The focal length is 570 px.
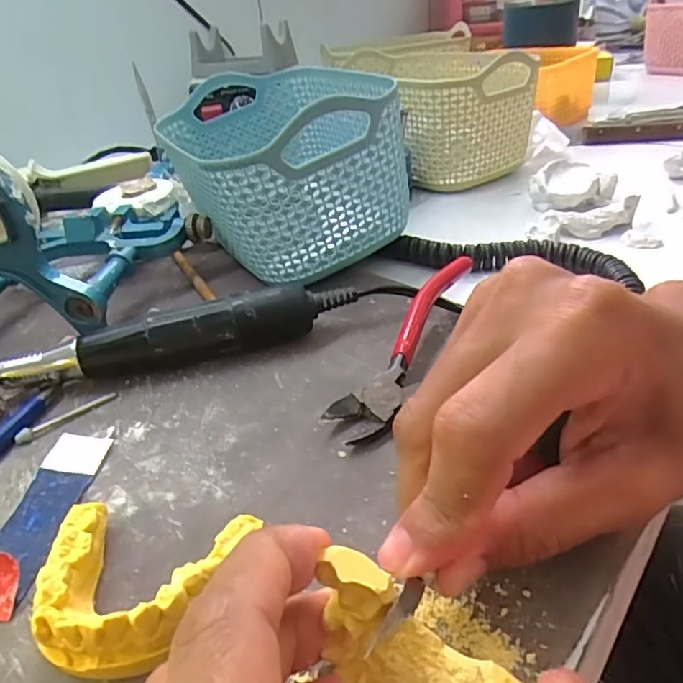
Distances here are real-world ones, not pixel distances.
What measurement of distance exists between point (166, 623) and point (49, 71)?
762 mm

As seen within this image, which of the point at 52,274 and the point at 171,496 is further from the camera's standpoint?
the point at 52,274

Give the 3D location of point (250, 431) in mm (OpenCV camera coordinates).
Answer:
(-36, 36, 226)

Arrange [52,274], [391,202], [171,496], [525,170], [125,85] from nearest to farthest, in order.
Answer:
[171,496] → [52,274] → [391,202] → [525,170] → [125,85]

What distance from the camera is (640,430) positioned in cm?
14.6

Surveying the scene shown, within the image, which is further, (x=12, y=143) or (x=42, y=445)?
(x=12, y=143)

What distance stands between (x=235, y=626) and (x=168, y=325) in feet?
0.60

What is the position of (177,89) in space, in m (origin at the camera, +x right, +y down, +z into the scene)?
(-0.208, -0.321, 0.720)

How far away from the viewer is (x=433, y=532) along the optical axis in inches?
5.23

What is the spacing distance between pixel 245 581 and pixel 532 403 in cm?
7.0

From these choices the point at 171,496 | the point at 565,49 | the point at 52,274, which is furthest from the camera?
the point at 565,49

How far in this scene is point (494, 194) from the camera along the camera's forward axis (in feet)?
1.43

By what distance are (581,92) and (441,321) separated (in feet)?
1.48

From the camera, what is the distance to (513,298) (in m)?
0.15

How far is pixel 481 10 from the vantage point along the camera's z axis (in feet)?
3.25

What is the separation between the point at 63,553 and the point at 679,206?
408 mm

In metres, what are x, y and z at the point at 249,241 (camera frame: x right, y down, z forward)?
(-0.050, -0.054, 0.307)

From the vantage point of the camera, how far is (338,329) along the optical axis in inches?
11.27

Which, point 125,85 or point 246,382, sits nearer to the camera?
point 246,382

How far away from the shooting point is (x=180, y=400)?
0.814ft

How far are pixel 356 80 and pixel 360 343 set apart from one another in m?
0.18

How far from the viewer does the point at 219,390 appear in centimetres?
25.1

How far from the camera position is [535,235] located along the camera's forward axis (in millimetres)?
348
